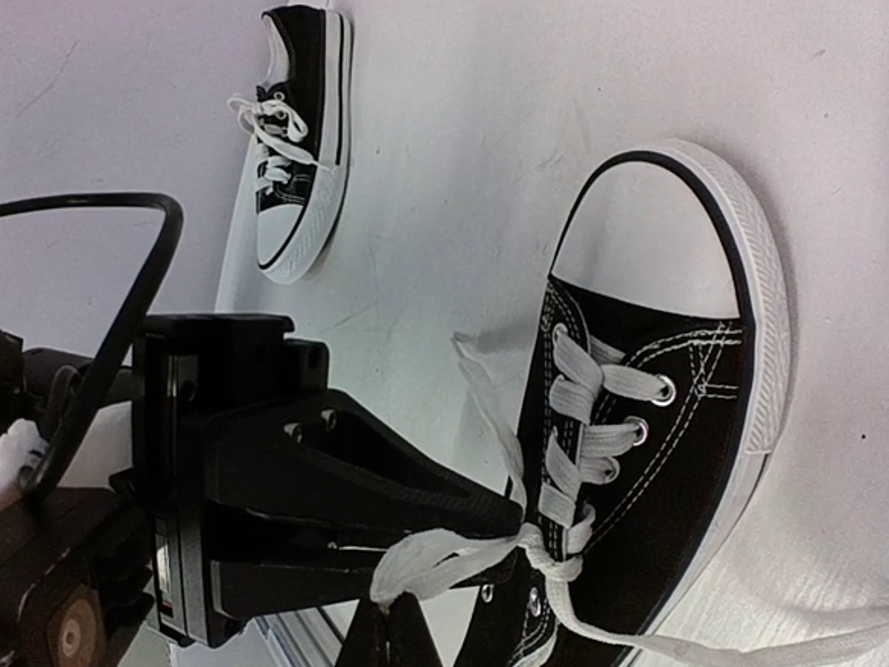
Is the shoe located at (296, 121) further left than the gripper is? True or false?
true
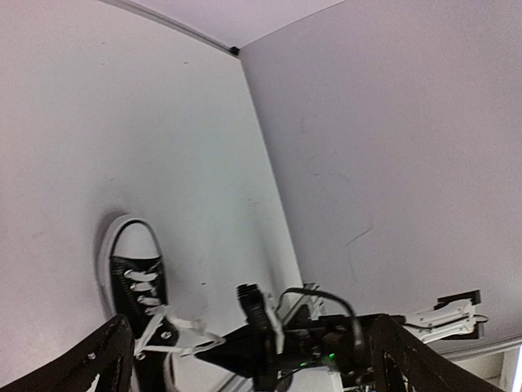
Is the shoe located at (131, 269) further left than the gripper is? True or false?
true
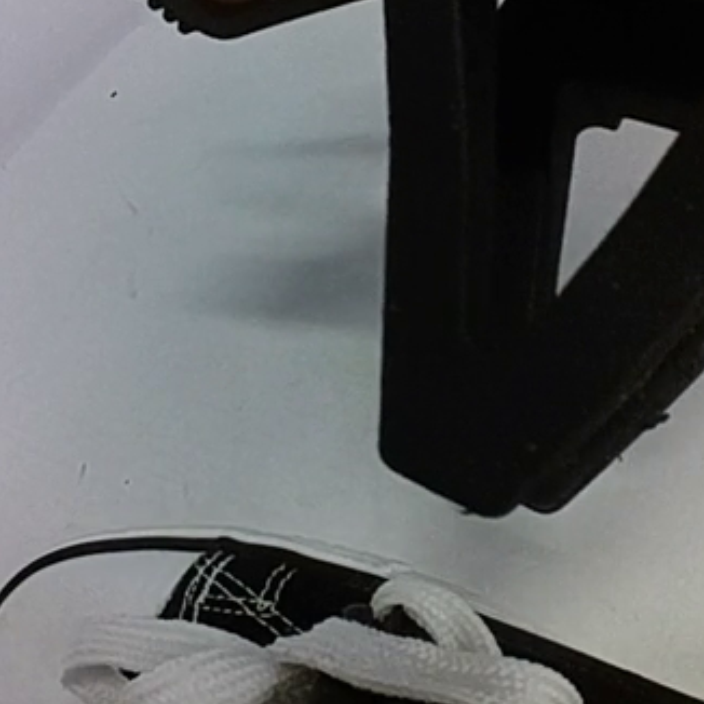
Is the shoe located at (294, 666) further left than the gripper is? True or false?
true
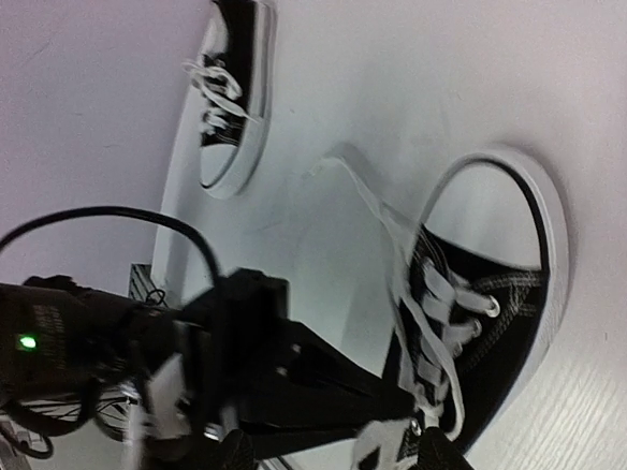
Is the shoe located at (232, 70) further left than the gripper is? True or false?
true
